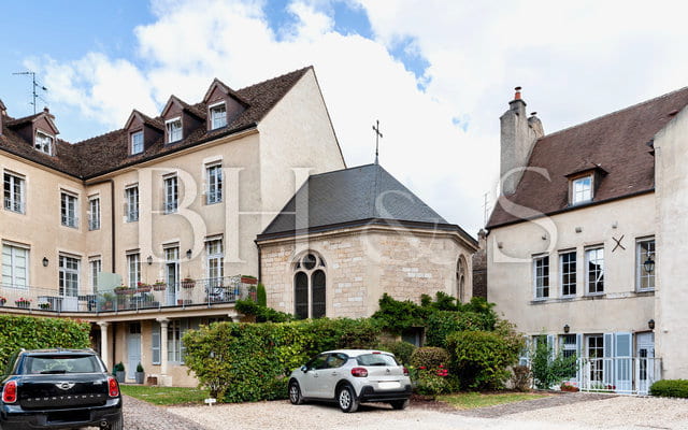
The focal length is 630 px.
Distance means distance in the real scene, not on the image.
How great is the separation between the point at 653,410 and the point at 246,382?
9041 mm

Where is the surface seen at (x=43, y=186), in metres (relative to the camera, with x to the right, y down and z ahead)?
(-12.62, -1.20, 26.64)

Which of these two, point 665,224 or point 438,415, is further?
point 665,224

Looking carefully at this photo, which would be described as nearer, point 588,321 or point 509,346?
point 509,346

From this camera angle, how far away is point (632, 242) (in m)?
21.0

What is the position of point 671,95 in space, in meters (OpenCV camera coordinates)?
(12.26, -4.49, 23.77)

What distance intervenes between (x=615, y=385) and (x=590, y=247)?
5144 mm

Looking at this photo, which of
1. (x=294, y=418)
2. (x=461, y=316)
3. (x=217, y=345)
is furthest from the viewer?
(x=461, y=316)

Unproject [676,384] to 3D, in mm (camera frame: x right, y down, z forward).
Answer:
(7580, 3857, 14453)

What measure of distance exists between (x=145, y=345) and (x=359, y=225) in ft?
36.1

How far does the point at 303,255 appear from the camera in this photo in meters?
22.2

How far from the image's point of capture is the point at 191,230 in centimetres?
2519

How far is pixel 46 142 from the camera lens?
28406mm

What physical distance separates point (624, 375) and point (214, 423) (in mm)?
14288

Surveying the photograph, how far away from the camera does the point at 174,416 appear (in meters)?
12.3

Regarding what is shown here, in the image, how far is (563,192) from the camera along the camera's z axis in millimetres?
24078

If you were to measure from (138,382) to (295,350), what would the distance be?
11.5 m

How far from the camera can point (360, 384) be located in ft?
42.5

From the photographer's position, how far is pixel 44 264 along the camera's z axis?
26.2 metres

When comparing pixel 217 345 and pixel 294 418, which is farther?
pixel 217 345

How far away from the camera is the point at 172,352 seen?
2512 cm

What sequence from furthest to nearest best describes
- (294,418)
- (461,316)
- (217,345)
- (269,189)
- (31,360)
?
1. (269,189)
2. (461,316)
3. (217,345)
4. (294,418)
5. (31,360)

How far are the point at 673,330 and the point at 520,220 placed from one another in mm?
9115
